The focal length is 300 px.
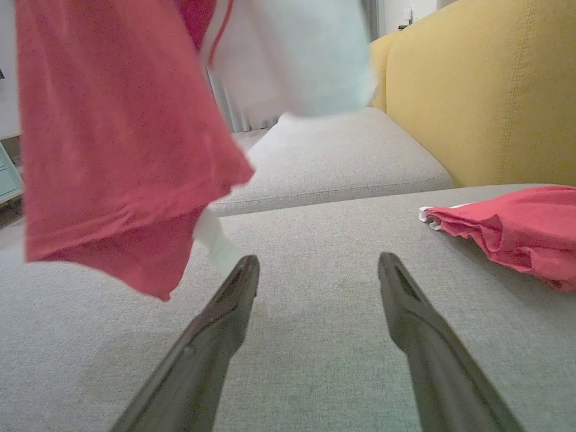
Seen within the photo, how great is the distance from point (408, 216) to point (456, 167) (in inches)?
15.99

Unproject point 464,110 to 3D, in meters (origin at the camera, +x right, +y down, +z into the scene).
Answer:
(0.374, -0.225, 0.610)

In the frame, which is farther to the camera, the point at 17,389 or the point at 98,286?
the point at 98,286

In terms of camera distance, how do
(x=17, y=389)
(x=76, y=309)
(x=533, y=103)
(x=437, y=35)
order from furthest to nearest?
1. (x=437, y=35)
2. (x=533, y=103)
3. (x=76, y=309)
4. (x=17, y=389)

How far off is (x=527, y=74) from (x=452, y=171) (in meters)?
0.25

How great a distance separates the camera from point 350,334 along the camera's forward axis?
20.4 centimetres

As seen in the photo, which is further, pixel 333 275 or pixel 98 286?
pixel 98 286

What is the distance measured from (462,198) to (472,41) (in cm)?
39.0

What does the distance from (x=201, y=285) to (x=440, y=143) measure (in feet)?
2.32

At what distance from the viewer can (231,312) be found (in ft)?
0.27

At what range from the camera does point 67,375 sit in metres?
0.22

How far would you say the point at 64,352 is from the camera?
24.5 centimetres

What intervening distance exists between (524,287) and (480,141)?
0.44 metres

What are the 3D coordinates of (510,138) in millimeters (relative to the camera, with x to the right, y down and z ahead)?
(397, -141, 502)

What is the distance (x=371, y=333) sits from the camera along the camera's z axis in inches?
7.91

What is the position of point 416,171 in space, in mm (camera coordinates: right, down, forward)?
(263, -91, 595)

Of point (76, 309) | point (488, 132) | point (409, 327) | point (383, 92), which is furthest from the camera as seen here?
point (383, 92)

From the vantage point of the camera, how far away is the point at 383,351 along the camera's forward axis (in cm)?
18.7

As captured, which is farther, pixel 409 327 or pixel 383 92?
pixel 383 92

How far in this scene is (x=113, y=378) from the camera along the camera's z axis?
21.2 cm

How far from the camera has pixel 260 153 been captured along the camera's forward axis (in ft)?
2.88

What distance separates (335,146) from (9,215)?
241.3cm

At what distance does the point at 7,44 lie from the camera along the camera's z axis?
242.0cm
